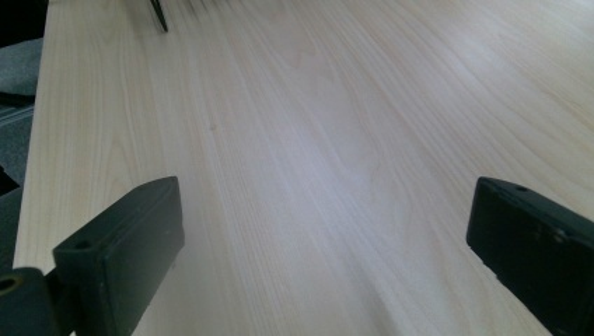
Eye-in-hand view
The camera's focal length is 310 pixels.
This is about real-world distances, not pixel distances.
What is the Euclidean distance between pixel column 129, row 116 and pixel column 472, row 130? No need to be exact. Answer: 28 cm
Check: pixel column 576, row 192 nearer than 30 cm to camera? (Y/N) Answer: Y
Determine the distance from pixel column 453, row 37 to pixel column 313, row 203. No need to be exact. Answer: 21 cm
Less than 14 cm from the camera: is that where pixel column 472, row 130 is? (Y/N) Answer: N
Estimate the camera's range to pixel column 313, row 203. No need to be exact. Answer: 20 cm
